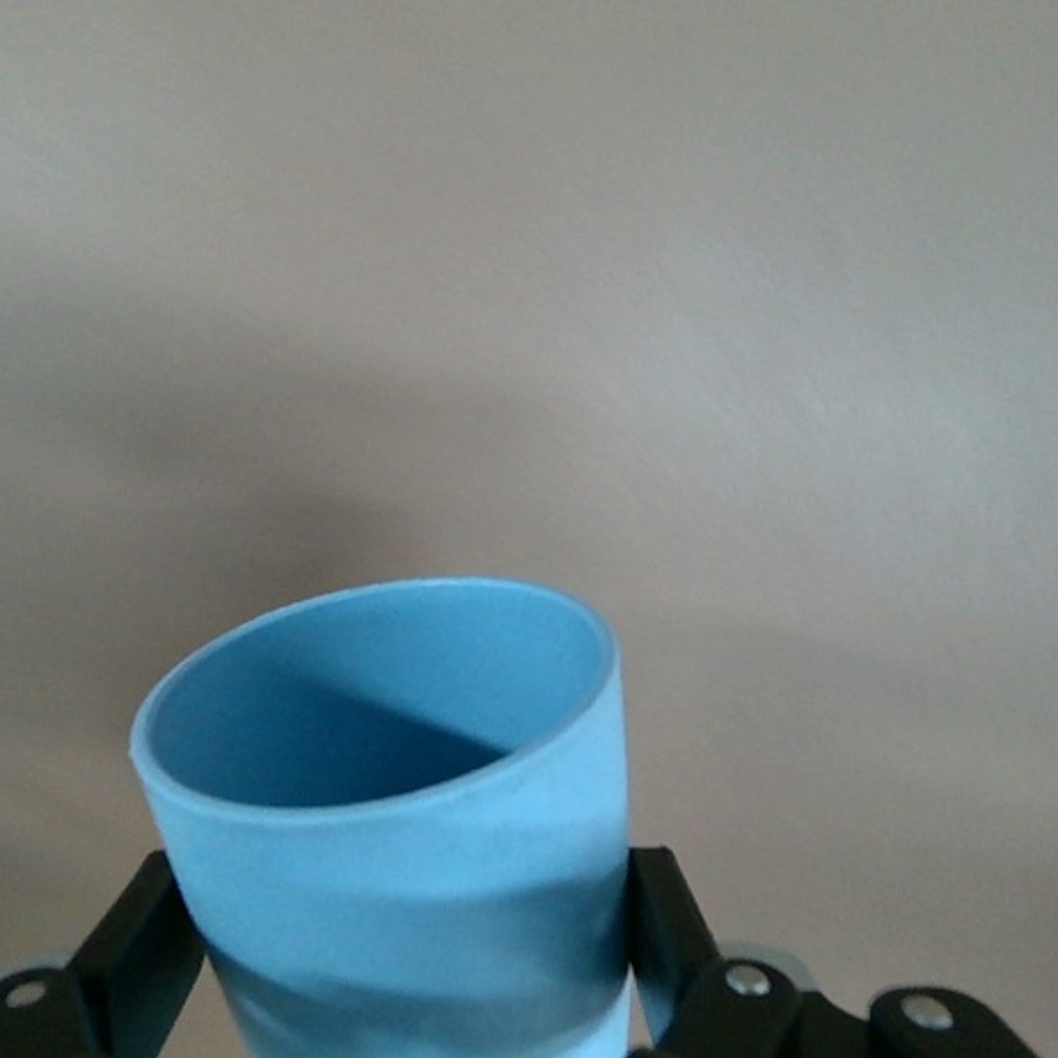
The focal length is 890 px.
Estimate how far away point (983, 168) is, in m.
0.251
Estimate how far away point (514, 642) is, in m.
0.169
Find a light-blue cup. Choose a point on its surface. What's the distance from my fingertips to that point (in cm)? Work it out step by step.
Where the fingertips would meet: at (414, 875), depth ~ 16.4 cm
Light-blue cup: at (383, 768), depth ~ 18.1 cm
Forward = object depth - fingertip depth = 18.1 - 16.4 = 1.7 cm
Right of the fingertips ~ -0.7 cm
Down from the fingertips ~ -1.6 cm
Distance = sqrt(forward**2 + right**2 + down**2) = sqrt(1.7**2 + (-0.7)**2 + (-1.6)**2) = 2.4 cm
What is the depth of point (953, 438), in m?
0.266
